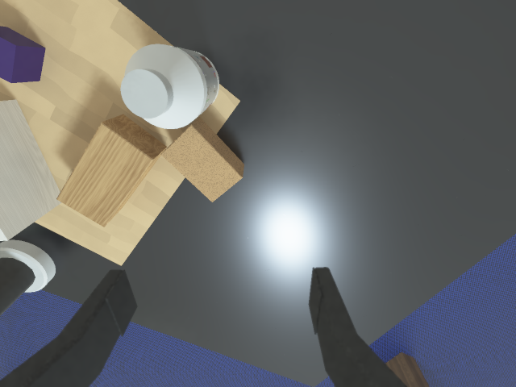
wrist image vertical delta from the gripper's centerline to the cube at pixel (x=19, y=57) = Up: 3.6 inches.
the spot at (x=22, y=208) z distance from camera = 11.4 inches.
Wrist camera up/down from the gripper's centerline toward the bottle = Up.
